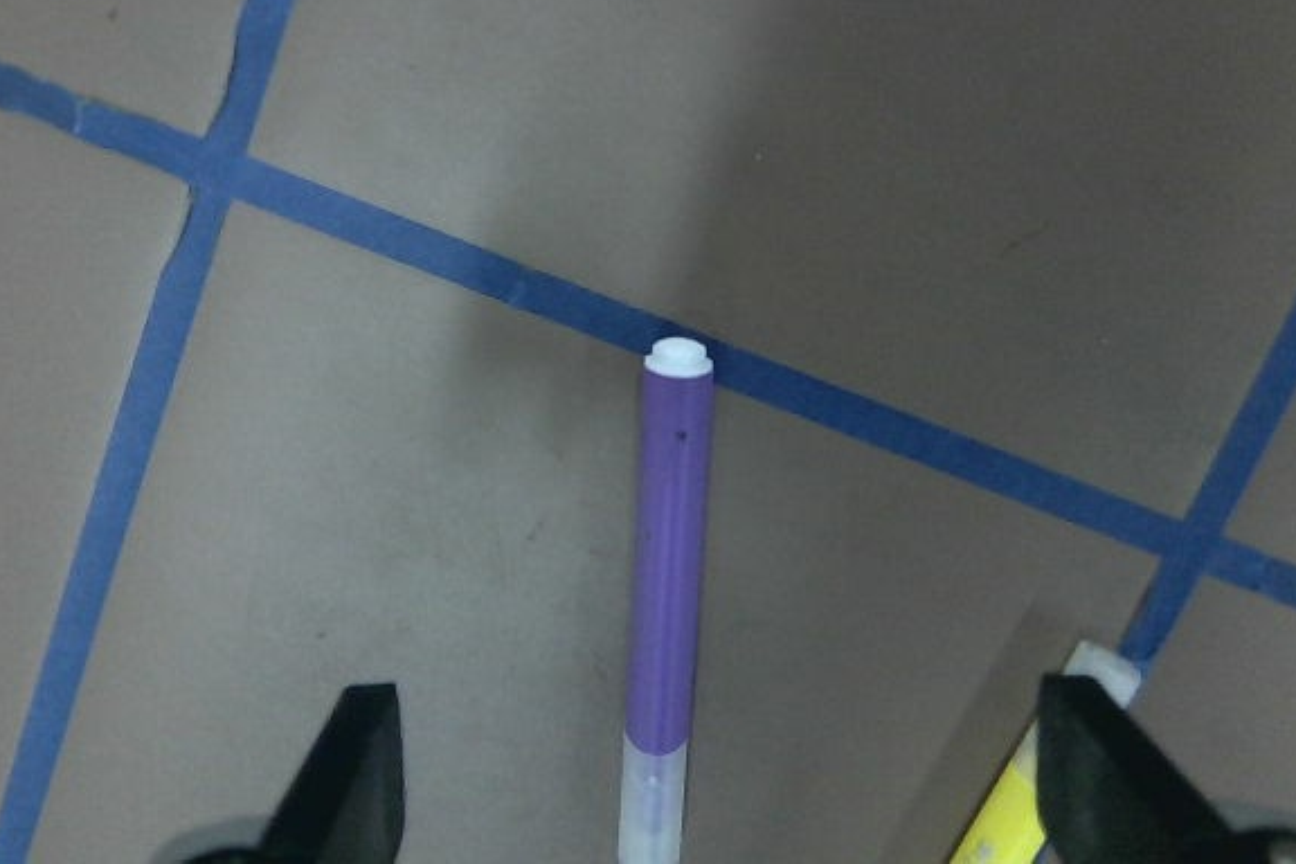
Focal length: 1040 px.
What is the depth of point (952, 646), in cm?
25.4
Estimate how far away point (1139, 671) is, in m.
0.25
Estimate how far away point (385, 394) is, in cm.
24.1
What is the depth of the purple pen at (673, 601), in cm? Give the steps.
Physical size ~ 1.5 cm
Edges: (635, 599), (698, 603)
Size in the image = sqrt((698 - 635)**2 + (603 - 599)**2) = 63 px
Depth = focal length * physical size / size in the image = 1040 * 1.5 / 63 = 24.8 cm
